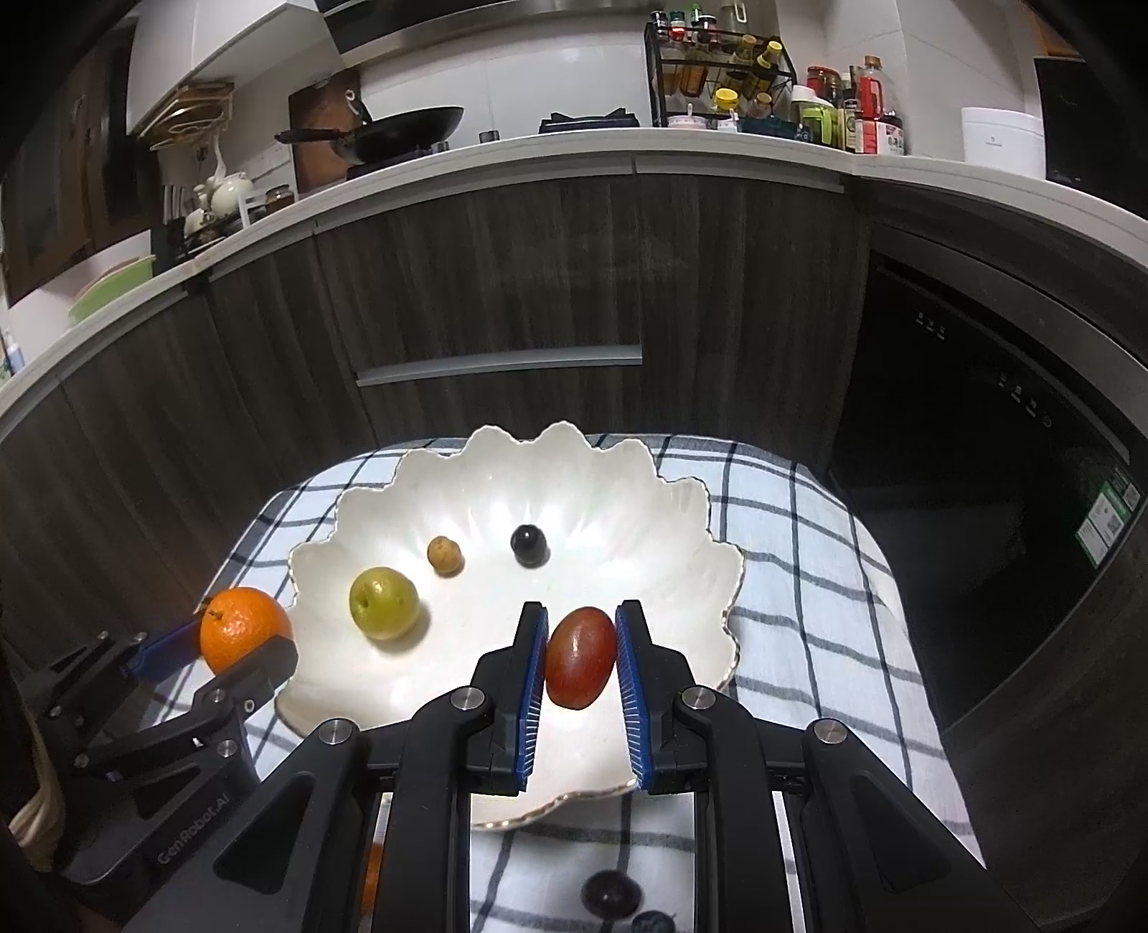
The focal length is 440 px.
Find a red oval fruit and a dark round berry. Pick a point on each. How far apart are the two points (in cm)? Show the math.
Red oval fruit: at (582, 657), depth ≈ 10.6 cm
Dark round berry: at (528, 544), depth ≈ 30.9 cm
Gap across the image ≈ 3.7 cm
Depth gap = 30.9 − 10.6 = 20.3 cm
Total distance = √(gap across the image² + depth gap²) = √(3.7² + 20.3²) = 20.6 cm
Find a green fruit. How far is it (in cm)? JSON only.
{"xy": [384, 601], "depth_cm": 25.2}
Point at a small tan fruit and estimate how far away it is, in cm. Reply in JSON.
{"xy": [445, 555], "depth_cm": 30.9}
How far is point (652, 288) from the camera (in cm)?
68.5
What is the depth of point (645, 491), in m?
0.305
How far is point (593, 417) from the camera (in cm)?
86.1
